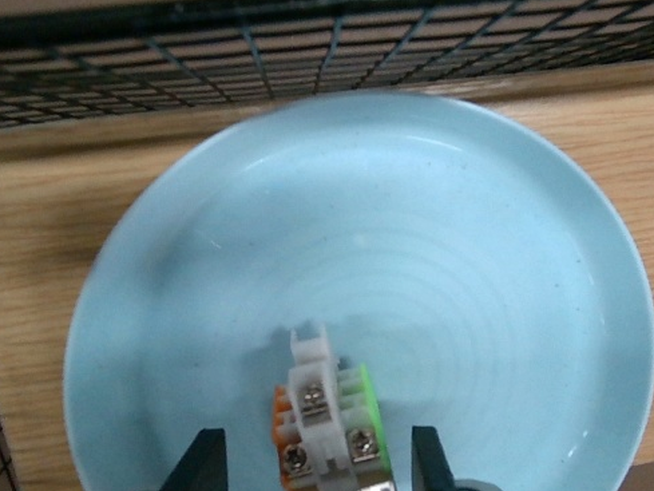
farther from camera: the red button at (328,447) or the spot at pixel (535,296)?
spot at pixel (535,296)
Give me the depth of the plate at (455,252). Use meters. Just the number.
0.169
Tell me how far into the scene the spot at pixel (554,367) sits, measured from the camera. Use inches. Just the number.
7.1
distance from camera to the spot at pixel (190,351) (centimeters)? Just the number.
16.7
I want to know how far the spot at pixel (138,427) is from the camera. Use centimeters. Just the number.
16.4
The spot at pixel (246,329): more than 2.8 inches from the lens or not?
yes
